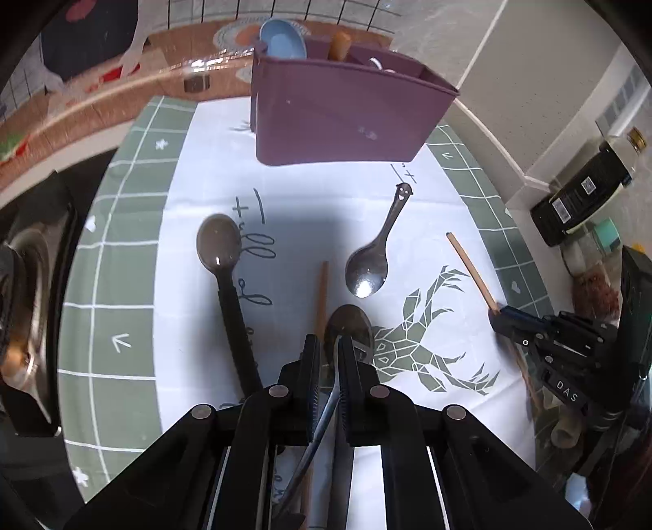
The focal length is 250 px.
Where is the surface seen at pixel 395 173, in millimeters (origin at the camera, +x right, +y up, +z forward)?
(72, 107, 242)

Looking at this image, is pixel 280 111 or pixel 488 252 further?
pixel 488 252

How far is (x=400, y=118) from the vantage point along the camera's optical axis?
191 millimetres

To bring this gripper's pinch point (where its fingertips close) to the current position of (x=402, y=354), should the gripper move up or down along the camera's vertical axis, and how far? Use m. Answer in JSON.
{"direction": "down", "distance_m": 0.019}

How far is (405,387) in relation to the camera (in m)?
0.151

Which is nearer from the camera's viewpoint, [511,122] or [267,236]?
[267,236]

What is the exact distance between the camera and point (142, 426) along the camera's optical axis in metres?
0.099

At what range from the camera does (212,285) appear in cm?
15.2

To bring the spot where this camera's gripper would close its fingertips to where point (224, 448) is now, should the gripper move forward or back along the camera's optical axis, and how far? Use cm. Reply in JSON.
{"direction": "back", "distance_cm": 7.0}

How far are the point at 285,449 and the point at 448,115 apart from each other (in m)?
0.480

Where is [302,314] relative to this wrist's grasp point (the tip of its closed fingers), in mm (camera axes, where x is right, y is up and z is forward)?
(-16, 10, 28)

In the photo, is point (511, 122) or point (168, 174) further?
point (511, 122)

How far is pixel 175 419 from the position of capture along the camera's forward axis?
0.110 meters

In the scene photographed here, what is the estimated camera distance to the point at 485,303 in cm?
19.6

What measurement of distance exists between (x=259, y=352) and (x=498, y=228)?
0.944ft

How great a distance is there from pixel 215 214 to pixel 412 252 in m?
0.161

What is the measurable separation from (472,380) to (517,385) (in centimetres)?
6.5

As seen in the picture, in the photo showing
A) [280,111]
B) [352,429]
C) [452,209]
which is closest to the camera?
[352,429]

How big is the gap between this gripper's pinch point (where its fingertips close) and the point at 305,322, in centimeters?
3.1

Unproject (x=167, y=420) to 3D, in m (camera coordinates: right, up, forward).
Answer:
(-0.095, -0.086, 0.108)

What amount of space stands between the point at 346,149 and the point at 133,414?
10.66 inches

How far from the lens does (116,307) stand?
12.2 cm

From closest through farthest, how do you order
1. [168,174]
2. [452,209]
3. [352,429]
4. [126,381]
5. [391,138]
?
[352,429] → [126,381] → [168,174] → [391,138] → [452,209]

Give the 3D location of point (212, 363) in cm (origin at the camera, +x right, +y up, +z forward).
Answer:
(-6.9, -5.2, 13.2)

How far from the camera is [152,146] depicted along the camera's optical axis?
182 mm

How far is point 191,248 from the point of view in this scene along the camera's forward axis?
158mm
